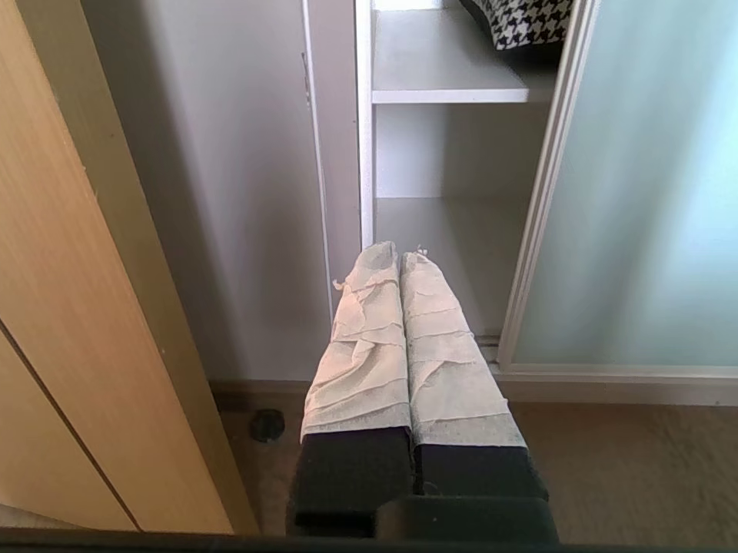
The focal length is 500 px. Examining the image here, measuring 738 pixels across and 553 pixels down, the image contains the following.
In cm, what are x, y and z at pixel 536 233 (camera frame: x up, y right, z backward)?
(5.9, 23.0, -69.7)

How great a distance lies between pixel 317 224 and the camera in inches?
26.49

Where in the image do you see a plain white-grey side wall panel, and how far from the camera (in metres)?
(237, 191), 0.632 metres

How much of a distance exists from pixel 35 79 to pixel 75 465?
504mm

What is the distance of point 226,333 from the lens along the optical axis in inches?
31.95

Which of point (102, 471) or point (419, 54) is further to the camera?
point (419, 54)

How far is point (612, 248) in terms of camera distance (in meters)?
0.715

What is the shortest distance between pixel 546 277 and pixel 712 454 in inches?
17.33

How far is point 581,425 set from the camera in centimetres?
88.8

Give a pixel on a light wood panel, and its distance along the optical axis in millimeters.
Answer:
(7,269), 361 millimeters

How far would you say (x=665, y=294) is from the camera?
0.772 meters

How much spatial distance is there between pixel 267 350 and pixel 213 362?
10.6cm

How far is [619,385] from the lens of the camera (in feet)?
2.982

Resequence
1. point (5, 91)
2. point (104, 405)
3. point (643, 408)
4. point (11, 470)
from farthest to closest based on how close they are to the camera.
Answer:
1. point (643, 408)
2. point (11, 470)
3. point (104, 405)
4. point (5, 91)

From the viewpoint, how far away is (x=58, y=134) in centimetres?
26.5

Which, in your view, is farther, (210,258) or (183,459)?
(210,258)

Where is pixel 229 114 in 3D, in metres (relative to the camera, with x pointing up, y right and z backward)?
(0.185, -0.159, -0.565)

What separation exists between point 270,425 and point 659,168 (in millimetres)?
714

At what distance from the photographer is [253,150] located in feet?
1.954
